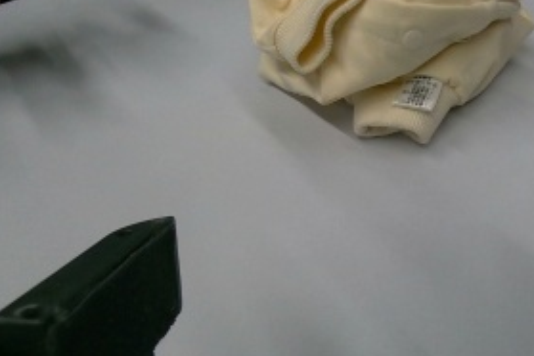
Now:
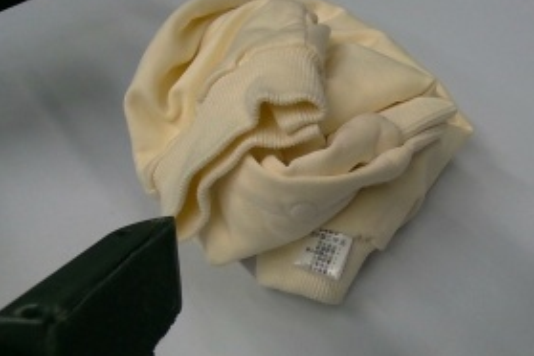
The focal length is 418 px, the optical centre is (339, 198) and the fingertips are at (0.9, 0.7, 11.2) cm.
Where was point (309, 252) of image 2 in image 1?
[405, 93]
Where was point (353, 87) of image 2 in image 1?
out of view
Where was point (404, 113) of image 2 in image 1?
out of view
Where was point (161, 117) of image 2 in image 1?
[276, 2]
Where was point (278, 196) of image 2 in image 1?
[396, 21]
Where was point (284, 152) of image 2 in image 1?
out of view
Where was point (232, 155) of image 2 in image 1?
out of view
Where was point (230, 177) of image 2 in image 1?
[354, 12]
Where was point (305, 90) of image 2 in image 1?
out of view
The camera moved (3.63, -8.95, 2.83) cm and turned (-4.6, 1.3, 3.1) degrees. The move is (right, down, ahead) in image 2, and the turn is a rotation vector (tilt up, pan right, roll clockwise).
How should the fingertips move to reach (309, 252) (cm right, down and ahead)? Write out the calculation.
Same point in image 1: (405, 93)
Lens distortion: small
Without the rotation = (405, 93) rotated by (4.6, -1.3, -3.1) degrees = (390, 54)
Shift in y = 54 - 252 = -198 px
Pixels from centre = 54 - 198 = -144 px
Depth = (focal length * move down - pixels from centre * move ahead) / shift = (418 * (-8.95) - (-144) * 2.83) / (-198) = (-3741.1 - (-407.52)) / (-198) = -3333.58 / (-198) = 16.8 cm
Right of the camera = (x - centre x) * depth / focal length = (309 - 339) * 16.8 / 418 = -1.2 cm
Down from the camera = (y - centre y) * depth / focal length = (252 - 198) * 16.8 / 418 = 2.2 cm
From the fingertips = (right, down, depth) - fingertips = (-1.2, 2.2, 16.8) - (0.9, 0.7, 11.2) = (-2.1, 1.5, 5.6) cm
Between the fingers? no
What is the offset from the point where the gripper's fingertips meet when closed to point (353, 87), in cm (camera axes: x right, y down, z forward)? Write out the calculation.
Same point in image 1: out of view, so can't triangulate
Estimated depth ~ 16.6 cm
Right of the camera = (x - centre x) * depth / focal length = (353 - 339) * 16.6 / 418 = 0.6 cm
Down from the camera = (y - centre y) * depth / focal length = (87 - 198) * 16.6 / 418 = -4.4 cm
From the fingertips = (right, down, depth) - fingertips = (0.6, -4.4, 16.6) - (0.9, 0.7, 11.2) = (-0.3, -5.1, 5.4) cm
Between the fingers? no
